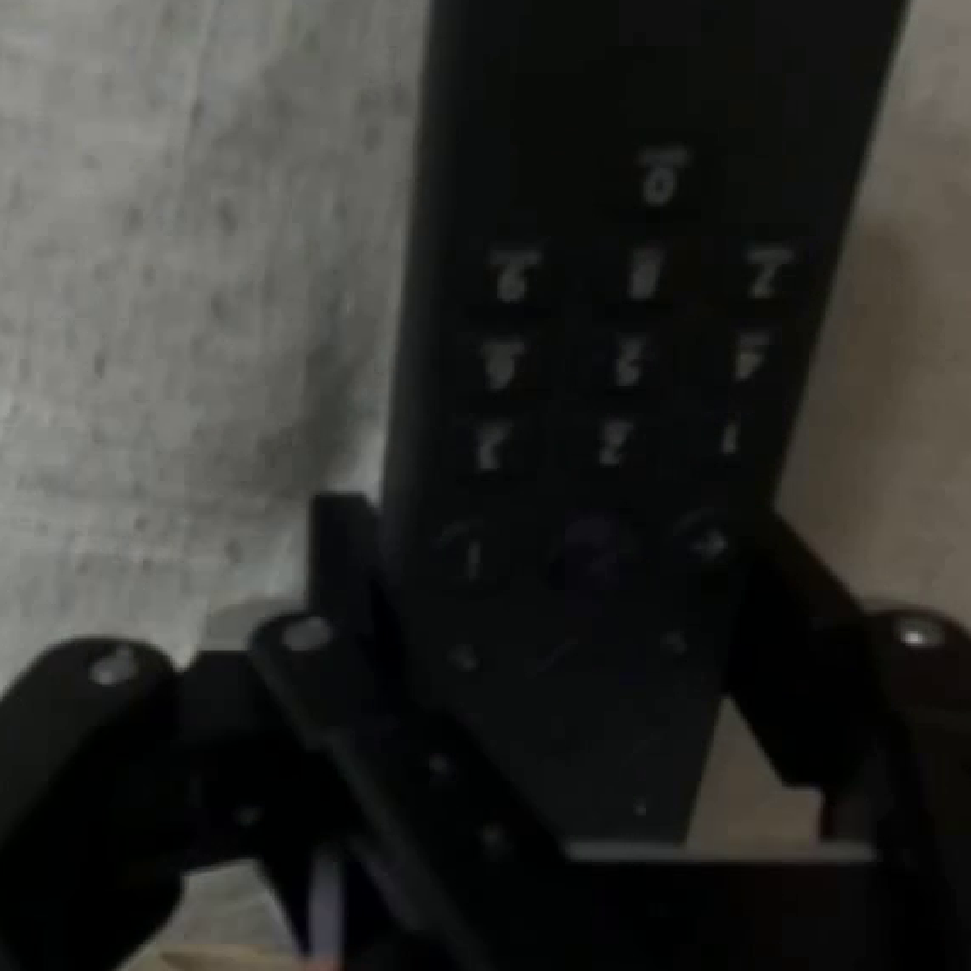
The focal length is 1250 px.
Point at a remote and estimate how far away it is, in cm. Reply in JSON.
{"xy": [658, 29], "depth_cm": 11.3}
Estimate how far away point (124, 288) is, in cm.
14.6
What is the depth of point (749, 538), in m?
0.14
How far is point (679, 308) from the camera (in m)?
0.13
